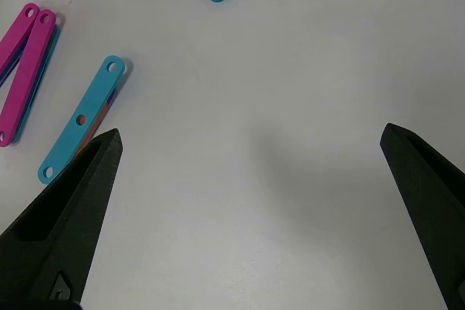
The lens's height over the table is 9.3 inches.
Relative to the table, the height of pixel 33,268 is 6.9 inches.
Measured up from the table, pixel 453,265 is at 5.3 inches.
